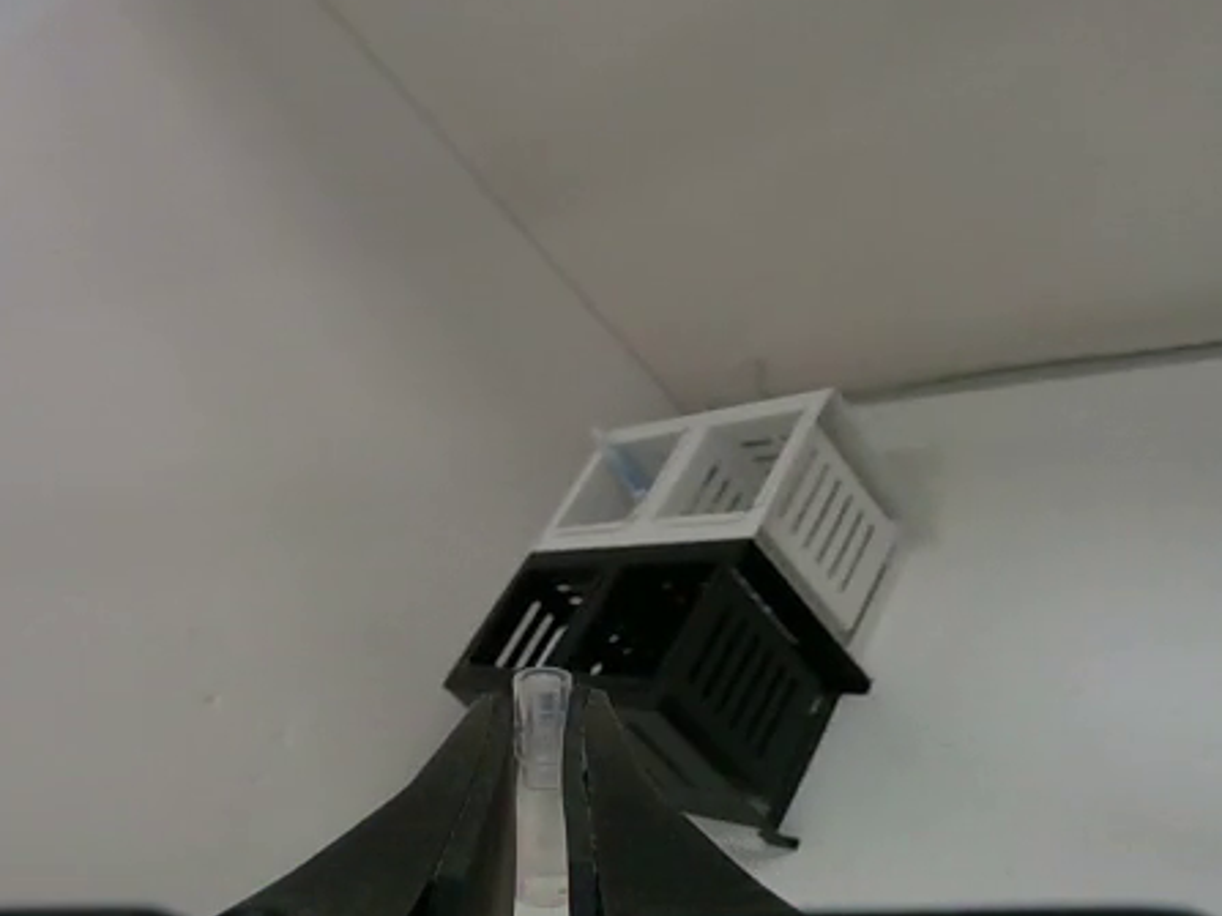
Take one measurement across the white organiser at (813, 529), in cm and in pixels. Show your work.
Actual span: about 19.9 cm
Opposite edges: (600, 446), (894, 531)
Span in pixels = sqrt((894 - 600)^2 + (531 - 446)^2) = 306 px
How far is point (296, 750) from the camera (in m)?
0.80
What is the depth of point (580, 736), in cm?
12.4
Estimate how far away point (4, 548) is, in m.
0.69
